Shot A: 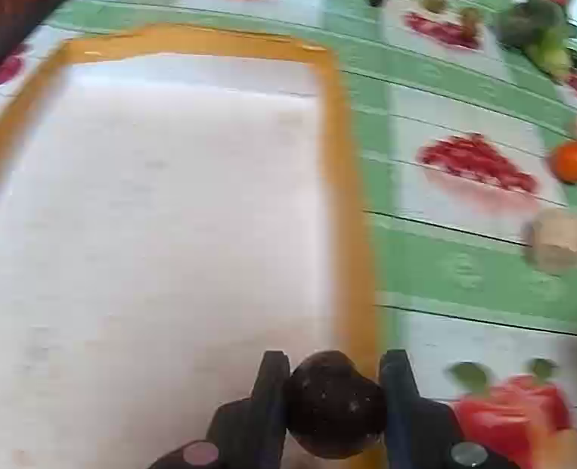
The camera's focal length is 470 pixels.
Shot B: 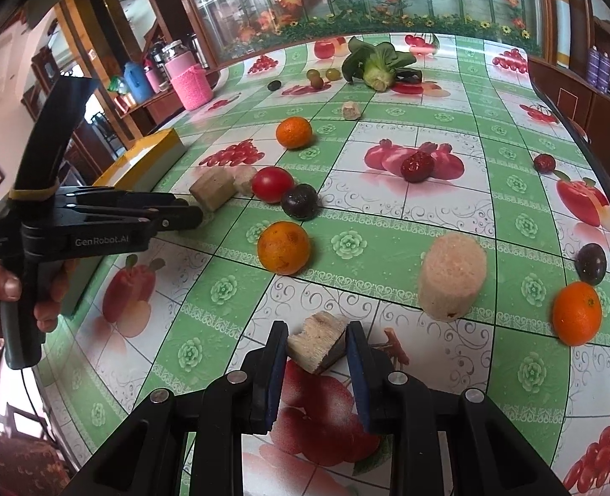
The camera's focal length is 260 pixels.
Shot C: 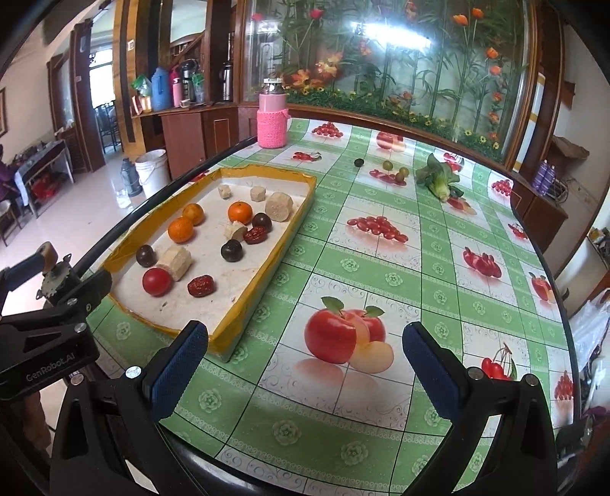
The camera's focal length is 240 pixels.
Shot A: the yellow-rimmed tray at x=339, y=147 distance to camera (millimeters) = 231
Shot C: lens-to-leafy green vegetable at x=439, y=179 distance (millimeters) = 437
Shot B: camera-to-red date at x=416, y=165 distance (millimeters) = 173
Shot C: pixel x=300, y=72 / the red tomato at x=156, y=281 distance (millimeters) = 1415
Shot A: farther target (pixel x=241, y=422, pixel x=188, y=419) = pixel x=188, y=419
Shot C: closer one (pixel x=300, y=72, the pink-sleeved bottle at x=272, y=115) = pink-sleeved bottle at x=272, y=115
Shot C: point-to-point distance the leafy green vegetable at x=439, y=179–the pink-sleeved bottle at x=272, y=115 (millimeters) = 414
